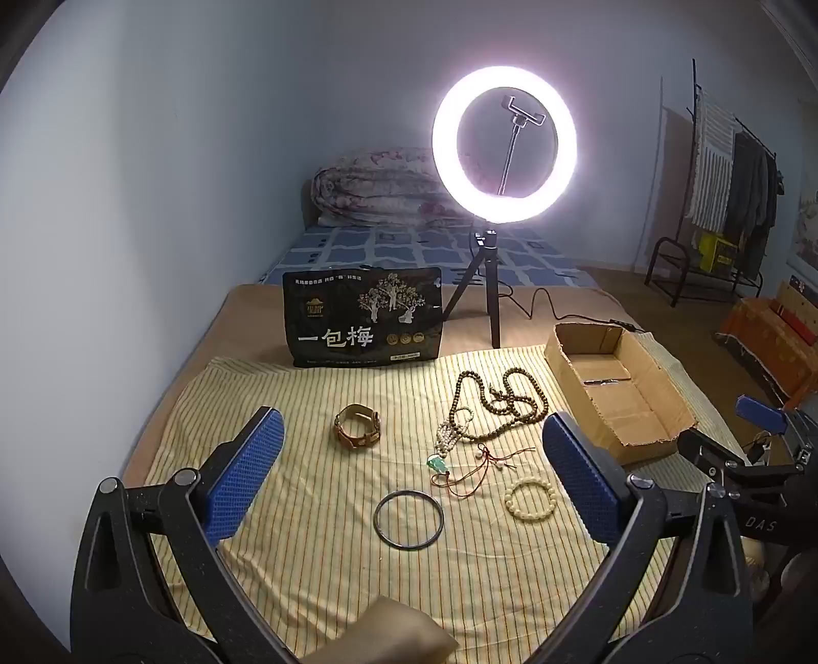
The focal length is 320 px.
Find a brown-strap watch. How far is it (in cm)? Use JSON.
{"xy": [353, 409], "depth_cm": 38.6}
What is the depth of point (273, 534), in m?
0.241
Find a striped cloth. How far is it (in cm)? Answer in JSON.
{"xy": [498, 579], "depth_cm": 21.2}
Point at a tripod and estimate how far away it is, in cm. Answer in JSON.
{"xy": [486, 240], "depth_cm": 49.7}
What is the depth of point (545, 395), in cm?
42.1
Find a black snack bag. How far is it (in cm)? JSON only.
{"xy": [342, 316], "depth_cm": 44.8}
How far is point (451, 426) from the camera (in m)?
0.377
